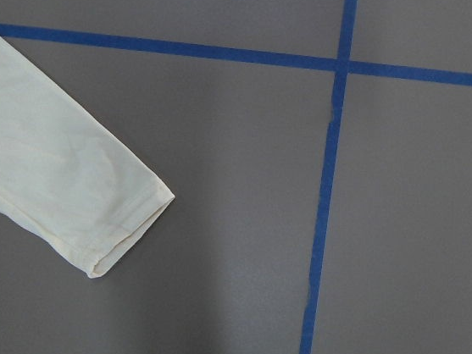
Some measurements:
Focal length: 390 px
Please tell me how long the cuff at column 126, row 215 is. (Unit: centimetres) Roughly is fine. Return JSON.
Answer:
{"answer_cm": 10}
